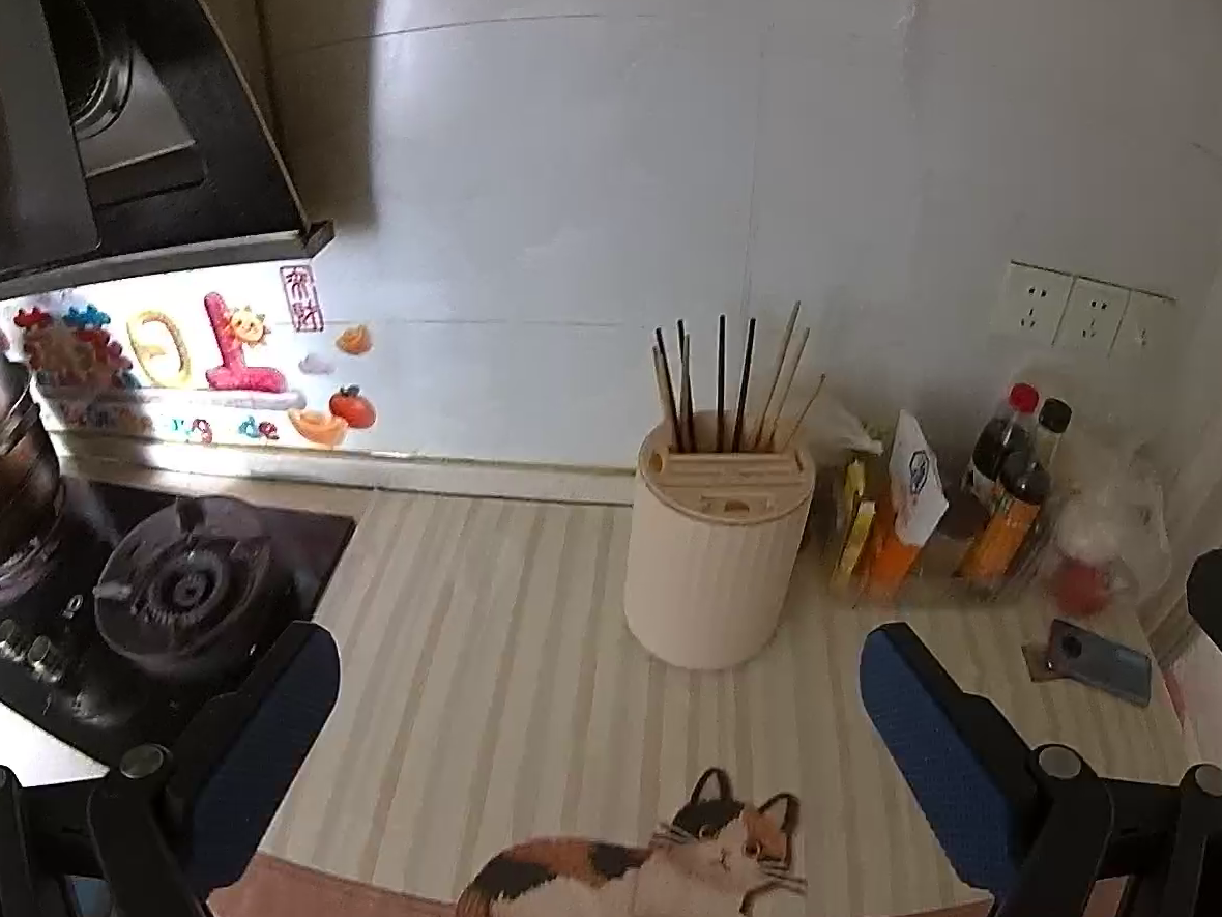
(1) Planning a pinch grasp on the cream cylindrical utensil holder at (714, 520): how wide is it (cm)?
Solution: Around 13.5 centimetres, I'd say.
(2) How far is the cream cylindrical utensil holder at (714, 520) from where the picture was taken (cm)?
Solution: I'd say 44.3 centimetres.
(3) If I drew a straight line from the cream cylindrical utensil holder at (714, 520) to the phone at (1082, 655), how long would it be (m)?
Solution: I'd say 0.493 metres.
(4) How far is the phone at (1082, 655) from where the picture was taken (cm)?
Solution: Its depth is about 51.5 centimetres.
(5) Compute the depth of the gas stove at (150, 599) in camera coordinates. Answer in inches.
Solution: About 22.5 inches from the camera.
